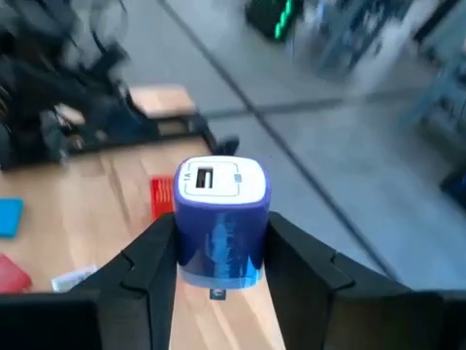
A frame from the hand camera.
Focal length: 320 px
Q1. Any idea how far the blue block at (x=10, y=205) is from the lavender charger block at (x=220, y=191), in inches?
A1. 19.4in

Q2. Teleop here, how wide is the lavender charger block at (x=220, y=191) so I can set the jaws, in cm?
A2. 2.7cm

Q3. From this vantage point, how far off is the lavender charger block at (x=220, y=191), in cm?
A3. 9.2cm

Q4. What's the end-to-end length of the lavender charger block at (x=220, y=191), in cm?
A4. 4.2cm

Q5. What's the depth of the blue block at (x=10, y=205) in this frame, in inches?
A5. 19.2in

